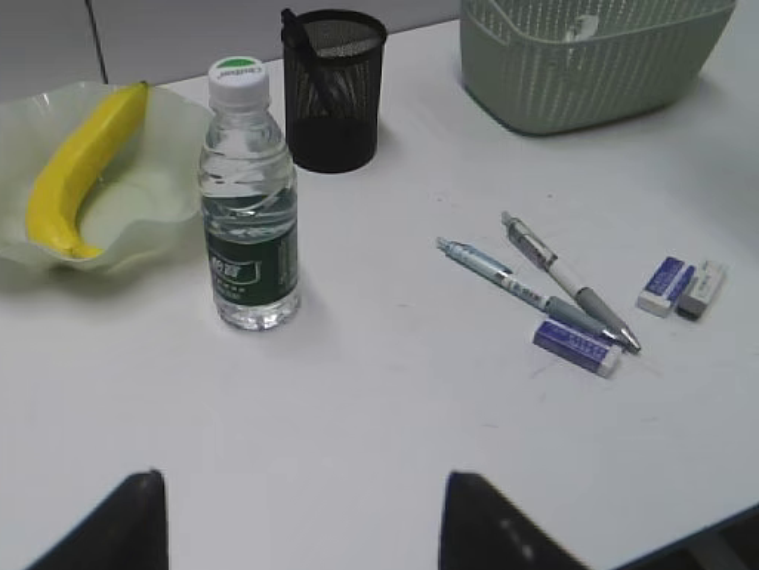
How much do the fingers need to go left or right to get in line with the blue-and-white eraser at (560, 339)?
About 16.7 centimetres to the right.
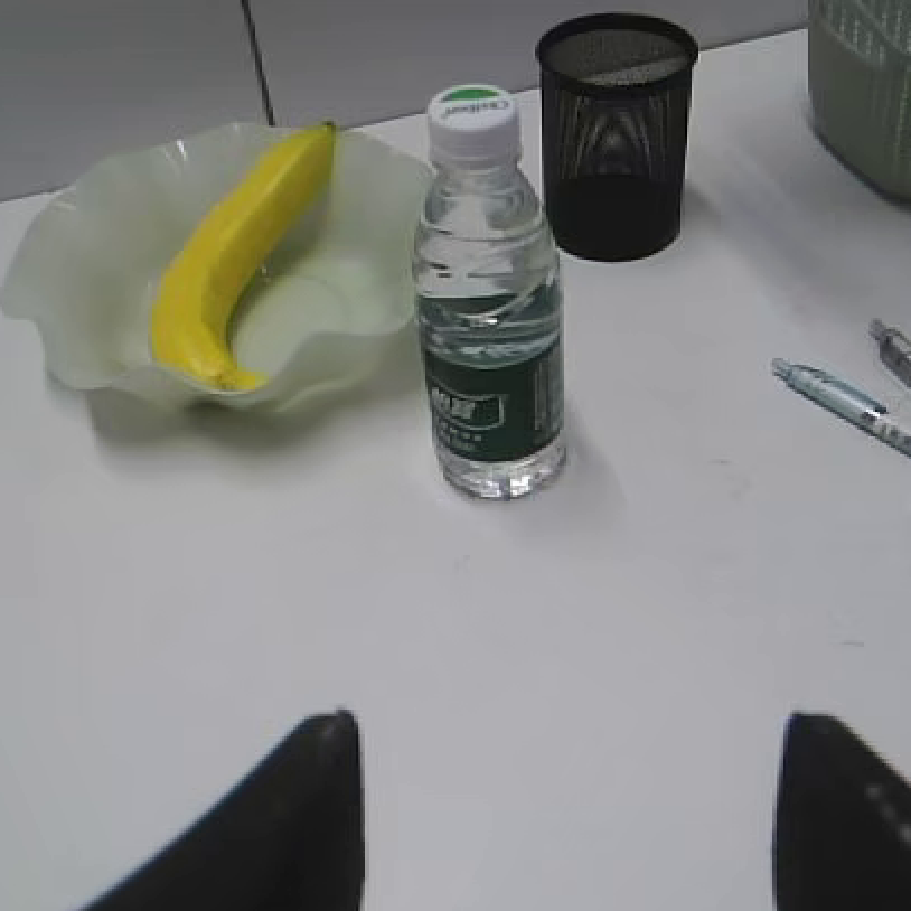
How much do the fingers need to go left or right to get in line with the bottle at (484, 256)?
About 2.5 centimetres to the left.
